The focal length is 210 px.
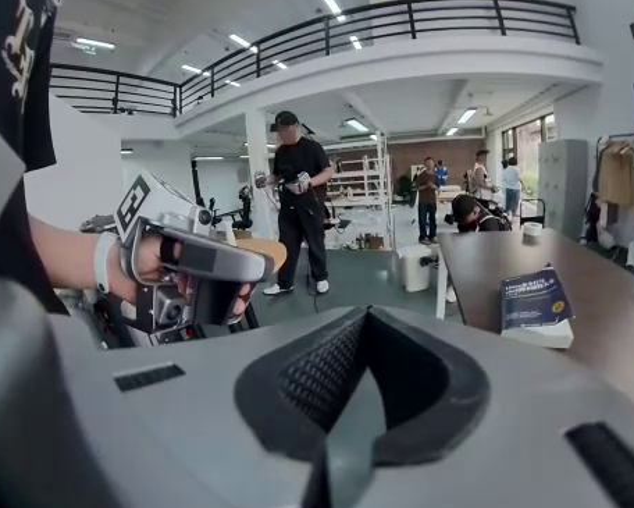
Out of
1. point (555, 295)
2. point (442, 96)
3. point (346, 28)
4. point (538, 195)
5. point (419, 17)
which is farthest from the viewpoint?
point (442, 96)

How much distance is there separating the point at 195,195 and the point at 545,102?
356.54 inches

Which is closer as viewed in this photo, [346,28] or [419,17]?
[419,17]

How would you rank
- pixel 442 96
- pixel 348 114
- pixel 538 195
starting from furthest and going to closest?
pixel 348 114
pixel 442 96
pixel 538 195

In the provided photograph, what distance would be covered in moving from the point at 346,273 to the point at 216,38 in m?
7.065

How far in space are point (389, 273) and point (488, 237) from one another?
1514mm

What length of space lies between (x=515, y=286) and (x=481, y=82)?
12.469 ft

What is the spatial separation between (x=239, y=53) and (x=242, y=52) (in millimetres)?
81

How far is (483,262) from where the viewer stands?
0.736 m

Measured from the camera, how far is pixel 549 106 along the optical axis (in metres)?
1.750

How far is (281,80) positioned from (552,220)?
15.919 ft

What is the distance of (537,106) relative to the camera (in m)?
1.962

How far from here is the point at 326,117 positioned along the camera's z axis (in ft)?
14.740

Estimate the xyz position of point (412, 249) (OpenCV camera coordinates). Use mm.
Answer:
(894, -16, 1870)

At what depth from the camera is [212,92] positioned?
3.388 m

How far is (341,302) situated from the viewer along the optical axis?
2.079 m

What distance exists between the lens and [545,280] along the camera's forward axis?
40.0cm

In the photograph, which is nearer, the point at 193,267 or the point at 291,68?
the point at 193,267

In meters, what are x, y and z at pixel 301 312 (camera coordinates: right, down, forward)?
(-0.156, 0.545, 2.033)

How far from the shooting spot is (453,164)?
15.421ft

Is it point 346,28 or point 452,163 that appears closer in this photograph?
point 346,28

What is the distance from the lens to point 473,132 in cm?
405.7

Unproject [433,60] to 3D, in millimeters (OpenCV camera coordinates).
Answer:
(1292, -2290, 1568)
